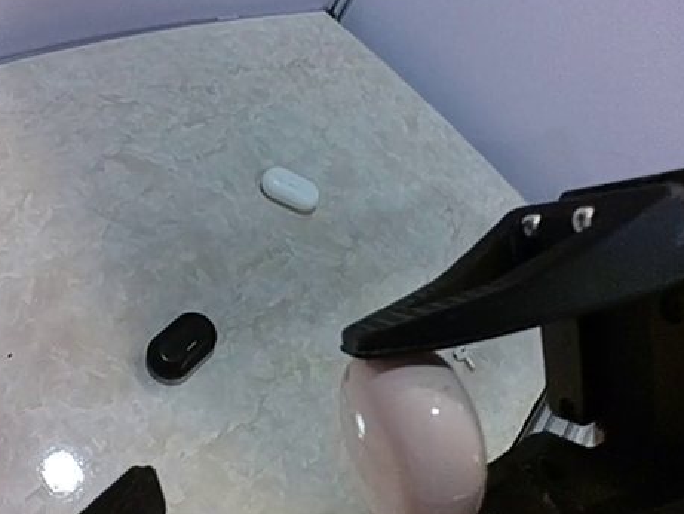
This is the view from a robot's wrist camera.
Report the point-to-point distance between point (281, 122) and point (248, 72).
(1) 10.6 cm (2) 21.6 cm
1

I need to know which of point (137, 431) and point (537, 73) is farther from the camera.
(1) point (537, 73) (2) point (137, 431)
1

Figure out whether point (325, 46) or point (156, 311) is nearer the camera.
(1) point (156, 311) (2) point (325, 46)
1

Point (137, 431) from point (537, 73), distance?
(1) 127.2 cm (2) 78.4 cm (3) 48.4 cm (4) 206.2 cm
2

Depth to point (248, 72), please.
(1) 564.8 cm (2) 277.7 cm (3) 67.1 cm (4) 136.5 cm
3

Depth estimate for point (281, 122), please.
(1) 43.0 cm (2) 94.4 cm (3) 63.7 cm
3

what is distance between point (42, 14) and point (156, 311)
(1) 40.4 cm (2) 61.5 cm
1

